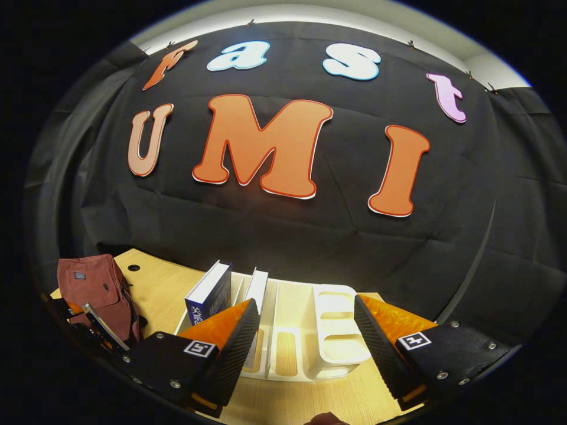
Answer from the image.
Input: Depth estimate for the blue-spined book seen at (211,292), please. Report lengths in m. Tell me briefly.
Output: I'd estimate 0.251 m.
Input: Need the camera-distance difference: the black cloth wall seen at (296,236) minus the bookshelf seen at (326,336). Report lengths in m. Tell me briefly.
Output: It's 0.286 m farther away.
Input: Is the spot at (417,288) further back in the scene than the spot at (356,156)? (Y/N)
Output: Y.
